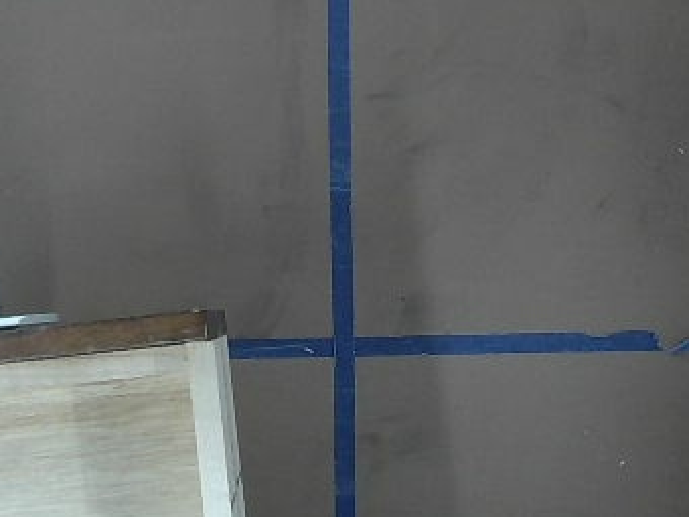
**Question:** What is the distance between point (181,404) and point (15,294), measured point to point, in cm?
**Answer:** 14.8 cm

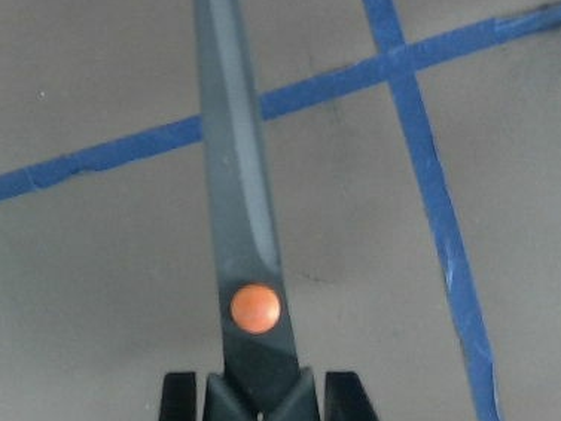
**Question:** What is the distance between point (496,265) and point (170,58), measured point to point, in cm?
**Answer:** 14.5 cm

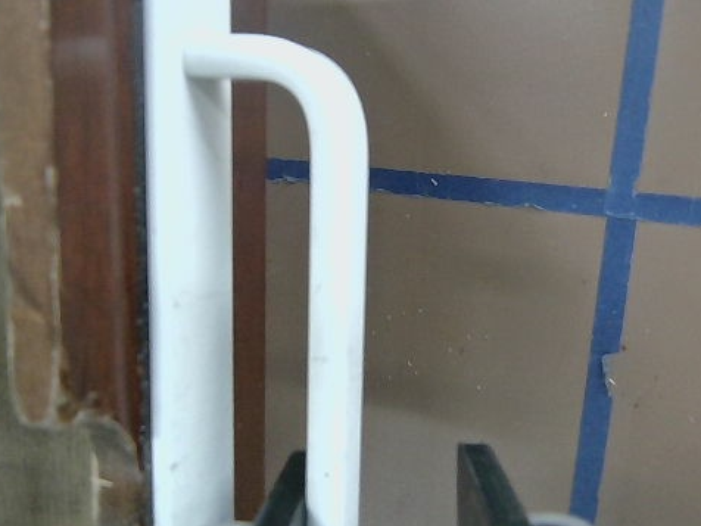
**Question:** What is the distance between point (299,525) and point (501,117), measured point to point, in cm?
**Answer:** 17.4 cm

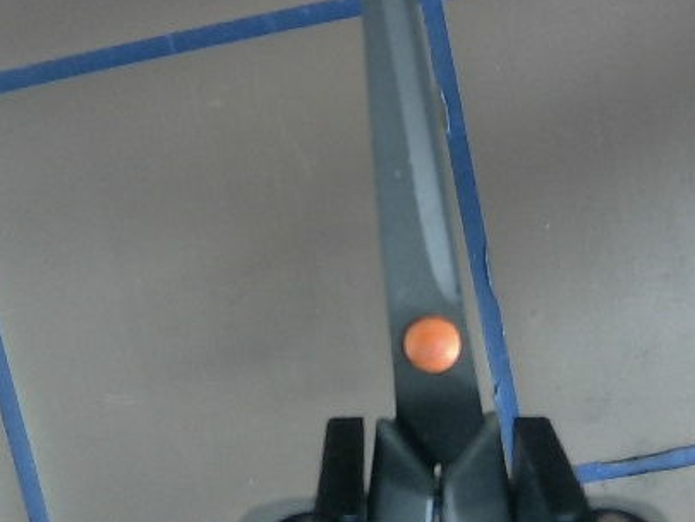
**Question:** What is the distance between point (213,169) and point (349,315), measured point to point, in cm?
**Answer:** 9.4 cm

